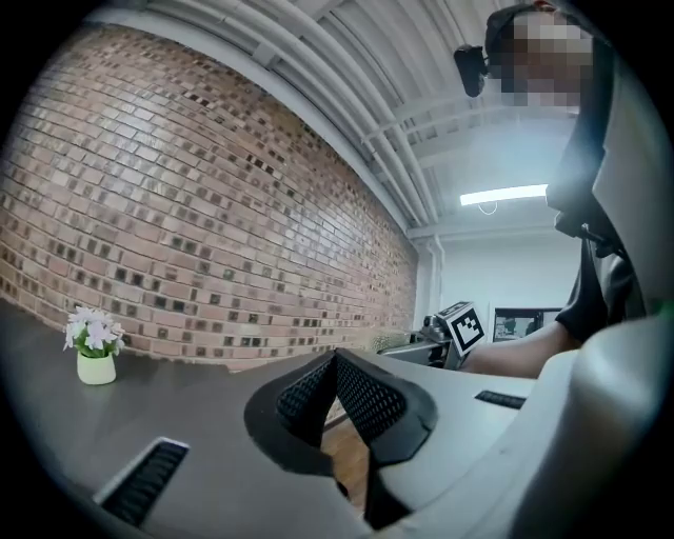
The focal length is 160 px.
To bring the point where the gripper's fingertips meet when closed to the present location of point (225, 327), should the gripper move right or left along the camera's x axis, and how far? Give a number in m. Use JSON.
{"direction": "left", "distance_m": 0.508}

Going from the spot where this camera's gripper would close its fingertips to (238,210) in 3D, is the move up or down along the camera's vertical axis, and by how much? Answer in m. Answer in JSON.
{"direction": "up", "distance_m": 0.329}

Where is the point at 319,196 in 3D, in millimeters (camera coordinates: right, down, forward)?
(-119, -504, 1069)

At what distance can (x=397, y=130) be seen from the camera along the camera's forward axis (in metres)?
1.041

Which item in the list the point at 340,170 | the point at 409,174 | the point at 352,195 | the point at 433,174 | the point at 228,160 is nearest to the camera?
the point at 228,160

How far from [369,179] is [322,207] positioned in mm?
896

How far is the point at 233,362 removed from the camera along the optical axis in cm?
61.2

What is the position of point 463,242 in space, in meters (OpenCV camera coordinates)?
(2.311, -0.448, 2.420)

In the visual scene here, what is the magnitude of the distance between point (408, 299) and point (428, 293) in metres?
0.567

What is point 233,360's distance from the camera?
24.17 inches

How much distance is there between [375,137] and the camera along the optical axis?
45.26 inches

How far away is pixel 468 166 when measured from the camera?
1473mm

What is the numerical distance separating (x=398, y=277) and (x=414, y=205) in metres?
1.046

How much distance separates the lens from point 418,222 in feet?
7.488

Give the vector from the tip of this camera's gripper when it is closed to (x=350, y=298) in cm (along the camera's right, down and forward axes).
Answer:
(10.5, 20.5, 118.7)

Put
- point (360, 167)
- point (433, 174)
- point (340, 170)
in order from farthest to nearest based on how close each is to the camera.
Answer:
point (433, 174)
point (360, 167)
point (340, 170)

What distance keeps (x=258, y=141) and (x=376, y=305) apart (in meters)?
1.709

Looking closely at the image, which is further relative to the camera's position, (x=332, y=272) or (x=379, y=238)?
(x=379, y=238)

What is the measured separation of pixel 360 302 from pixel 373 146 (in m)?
1.541

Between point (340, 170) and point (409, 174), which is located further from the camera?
point (409, 174)

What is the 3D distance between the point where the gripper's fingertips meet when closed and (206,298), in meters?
0.722

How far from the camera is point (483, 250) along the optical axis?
217.4 cm

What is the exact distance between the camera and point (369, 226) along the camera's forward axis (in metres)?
1.571

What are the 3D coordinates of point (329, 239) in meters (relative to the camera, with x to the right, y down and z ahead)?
(-0.053, -0.200, 1.128)

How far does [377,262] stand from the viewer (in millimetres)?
1675

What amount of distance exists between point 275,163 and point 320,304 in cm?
93.5

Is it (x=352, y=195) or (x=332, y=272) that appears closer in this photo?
(x=332, y=272)
